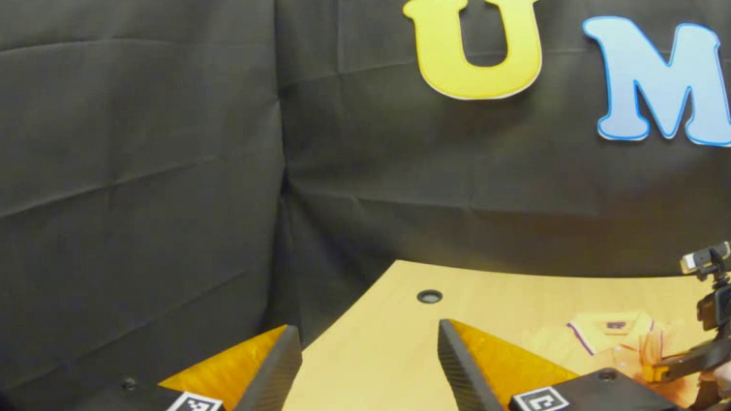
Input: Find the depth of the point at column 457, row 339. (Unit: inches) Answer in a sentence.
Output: The range from the camera to the point at column 457, row 339 is 4.9 in.
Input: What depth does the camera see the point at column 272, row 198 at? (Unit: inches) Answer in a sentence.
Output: In this image, the depth of the point at column 272, row 198 is roughly 39.1 in.
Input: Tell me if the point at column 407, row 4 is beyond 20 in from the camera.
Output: yes
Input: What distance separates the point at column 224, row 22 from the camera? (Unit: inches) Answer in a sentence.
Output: The distance between the lens and the point at column 224, row 22 is 28.6 in.
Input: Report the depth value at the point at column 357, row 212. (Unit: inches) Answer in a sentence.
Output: The range from the camera to the point at column 357, row 212 is 34.5 in.
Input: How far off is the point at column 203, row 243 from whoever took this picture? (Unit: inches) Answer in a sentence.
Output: The point at column 203, row 243 sits 30.7 in from the camera.
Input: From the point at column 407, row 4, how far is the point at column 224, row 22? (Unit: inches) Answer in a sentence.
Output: The point at column 407, row 4 and the point at column 224, row 22 sit about 22.1 in from each other.
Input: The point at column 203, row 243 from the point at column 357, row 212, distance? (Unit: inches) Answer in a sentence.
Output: The point at column 203, row 243 and the point at column 357, row 212 sit about 17.8 in from each other.
